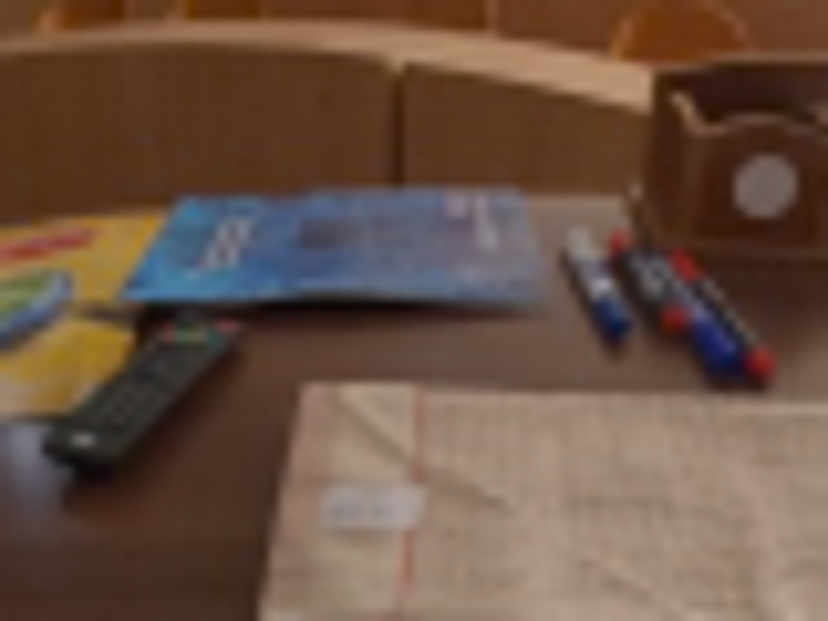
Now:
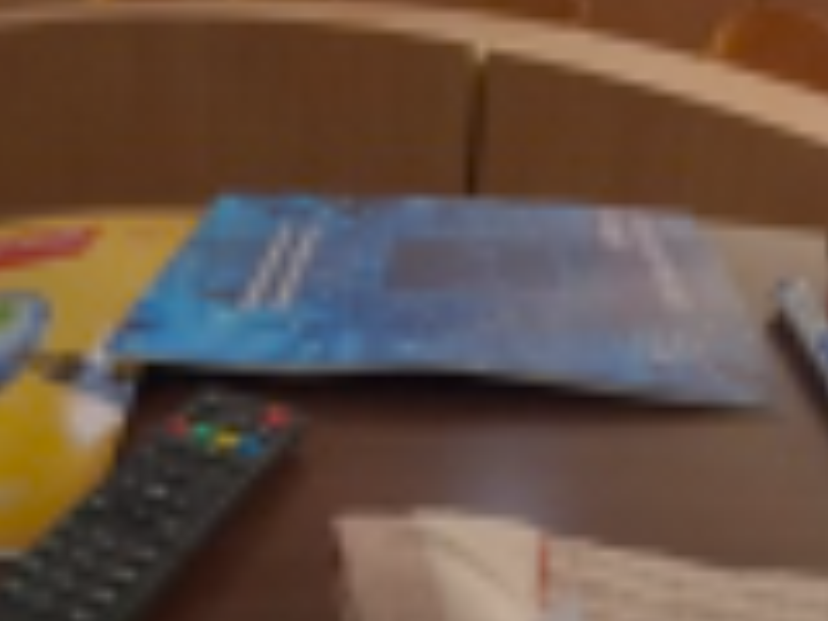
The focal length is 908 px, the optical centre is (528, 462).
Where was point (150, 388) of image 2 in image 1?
[146, 318]
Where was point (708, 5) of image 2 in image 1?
[613, 4]
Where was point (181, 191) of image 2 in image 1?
[141, 196]
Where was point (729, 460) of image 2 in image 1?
[510, 337]
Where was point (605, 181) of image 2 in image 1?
[511, 171]
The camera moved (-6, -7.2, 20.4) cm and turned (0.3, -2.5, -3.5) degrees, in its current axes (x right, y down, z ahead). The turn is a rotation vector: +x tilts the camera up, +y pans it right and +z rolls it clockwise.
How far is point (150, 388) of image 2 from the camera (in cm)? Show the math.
Match in image 1: (146, 318)
Lens distortion: too large to triangulate
Depth by eye ≈ 35.2 cm
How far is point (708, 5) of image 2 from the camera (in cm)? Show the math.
Match in image 1: (613, 4)
Lens distortion: too large to triangulate
Depth by eye ≈ 249.2 cm
